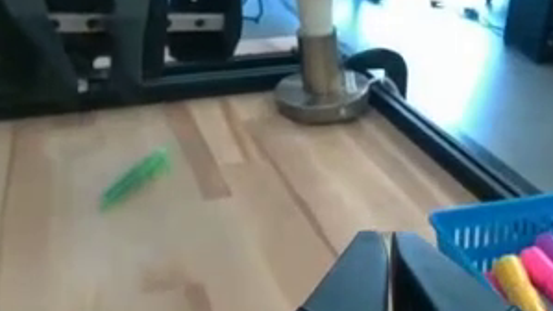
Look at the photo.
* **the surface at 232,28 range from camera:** 37 centimeters.
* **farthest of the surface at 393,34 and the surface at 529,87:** The surface at 393,34.
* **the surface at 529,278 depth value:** 32 centimeters.
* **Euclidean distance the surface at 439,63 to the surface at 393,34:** 55 centimeters.
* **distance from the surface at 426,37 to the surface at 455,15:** 59 centimeters.
